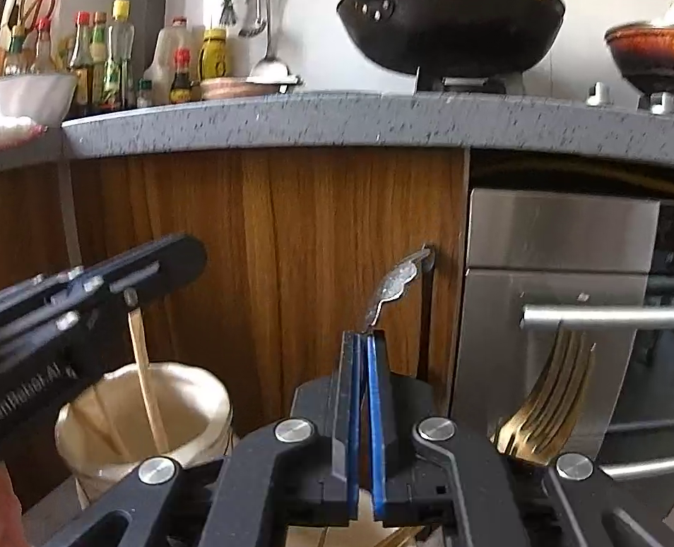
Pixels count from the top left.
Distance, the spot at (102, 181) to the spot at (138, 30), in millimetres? ~641mm
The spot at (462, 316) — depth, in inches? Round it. Close to 16in.
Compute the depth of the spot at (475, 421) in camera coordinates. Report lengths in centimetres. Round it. Estimated at 46cm.
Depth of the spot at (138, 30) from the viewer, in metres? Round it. Depth: 0.85m.
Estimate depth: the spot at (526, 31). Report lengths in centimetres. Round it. Roughly 48cm from the viewpoint.
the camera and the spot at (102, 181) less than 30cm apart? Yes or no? No.
